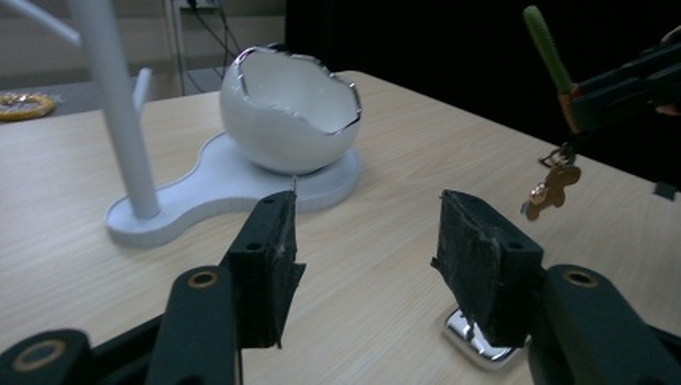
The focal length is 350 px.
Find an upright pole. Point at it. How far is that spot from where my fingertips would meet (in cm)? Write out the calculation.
Where the fingertips would meet: at (370, 215), depth ≈ 11.4 cm
Upright pole: at (111, 111), depth ≈ 21.9 cm
Forward = object depth − fingertip depth = 21.9 − 11.4 = 10.5 cm
Right of the fingertips ≈ -15.4 cm
Down from the fingertips ≈ -5.9 cm
Straight-line distance = √(forward² + right² + down²) = √(10.5² + (-15.4)² + (-5.9)²) = 19.6 cm
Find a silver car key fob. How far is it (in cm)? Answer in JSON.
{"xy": [474, 342], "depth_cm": 20.7}
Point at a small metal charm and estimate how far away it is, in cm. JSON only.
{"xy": [553, 186], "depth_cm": 25.6}
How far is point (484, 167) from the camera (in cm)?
44.4
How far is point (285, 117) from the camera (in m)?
0.279
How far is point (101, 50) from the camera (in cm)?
19.8
